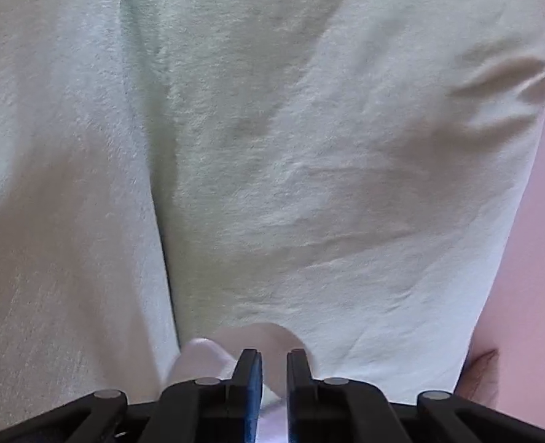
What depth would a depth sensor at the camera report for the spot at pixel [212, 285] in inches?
~19.8 in
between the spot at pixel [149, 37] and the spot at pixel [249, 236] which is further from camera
the spot at pixel [249, 236]
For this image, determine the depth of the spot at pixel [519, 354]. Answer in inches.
~38.5 in
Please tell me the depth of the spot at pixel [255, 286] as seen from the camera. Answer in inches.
~19.9 in
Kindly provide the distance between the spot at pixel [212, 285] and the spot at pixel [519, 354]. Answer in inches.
~33.7 in
